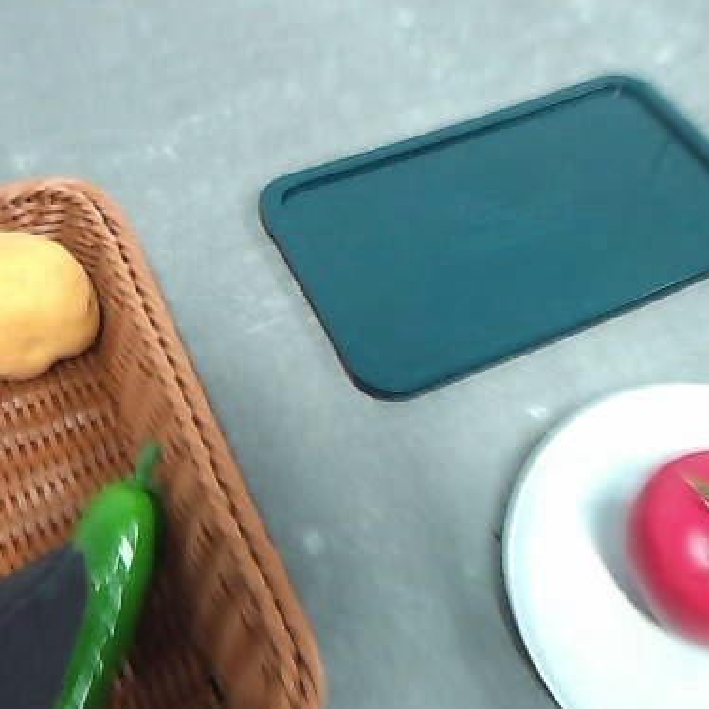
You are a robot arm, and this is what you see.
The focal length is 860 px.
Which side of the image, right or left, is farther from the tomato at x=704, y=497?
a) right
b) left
b) left
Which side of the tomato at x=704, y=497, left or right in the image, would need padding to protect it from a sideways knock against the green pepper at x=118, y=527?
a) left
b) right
a) left
